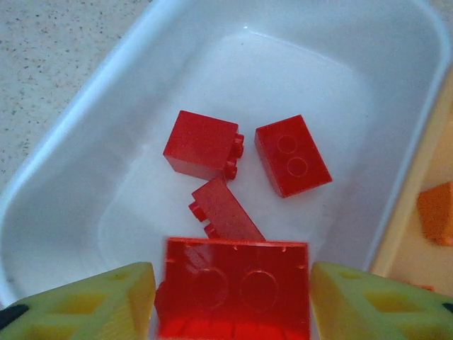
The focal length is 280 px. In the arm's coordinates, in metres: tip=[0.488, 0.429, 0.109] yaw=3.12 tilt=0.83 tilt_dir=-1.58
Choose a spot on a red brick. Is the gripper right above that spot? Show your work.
Red brick: at (237, 280)
Where the gripper would land: (231, 275)
Gap right in the image ~ 0.002 m
Gap up in the image ~ -0.002 m
Image right, in the arm's axes = (cos(yaw), sin(yaw)) = (cos(3.12), sin(3.12)) = (-1.000, 0.022)
Image up, in the arm's axes = (-sin(yaw), cos(yaw)) = (-0.022, -1.000)
Move = gap right * image right + gap up * image up = 0.002 * (-1.000, 0.022) + (-0.002) * (-0.022, -1.000) = (-0.002, 0.002) m
Goal = tip + move = (0.488, 0.429) + (-0.002, 0.002) = (0.486, 0.431) m
Length of the move = sqrt((-0.002)**2 + 0.002**2) = 0.003 m
Lined up (within 0.02 m)? 0.003 < 0.02, so yes
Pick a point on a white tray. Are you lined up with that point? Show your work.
White tray: at (67, 135)
Where the gripper would land: (231, 275)
Gap right in the image ~ -0.087 m
Gap up in the image ~ 0.070 m
Image right, in the arm's axes = (cos(yaw), sin(yaw)) = (cos(3.12), sin(3.12)) = (-1.000, 0.022)
Image up, in the arm's axes = (-sin(yaw), cos(yaw)) = (-0.022, -1.000)
Move = gap right * image right + gap up * image up = -0.087 * (-1.000, 0.022) + 0.070 * (-0.022, -1.000) = (0.085, -0.072) m
Goal = tip + move = (0.488, 0.429) + (0.085, -0.072) = (0.573, 0.357) m
Length of the move = sqrt(0.085**2 + (-0.072)**2) = 0.111 m
Lined up (within 0.02 m)? 0.111 >= 0.02, so no
